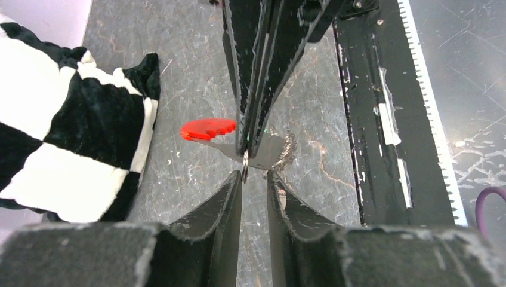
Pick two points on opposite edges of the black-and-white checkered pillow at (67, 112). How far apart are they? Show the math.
Real size ~ 33.4 cm
Endpoints: (46, 211), (82, 47)
Size in pixels = sqrt((82 - 46)**2 + (211 - 47)**2) = 168 px
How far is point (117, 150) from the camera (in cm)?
45.9
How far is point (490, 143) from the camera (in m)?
0.352
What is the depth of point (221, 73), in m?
0.549
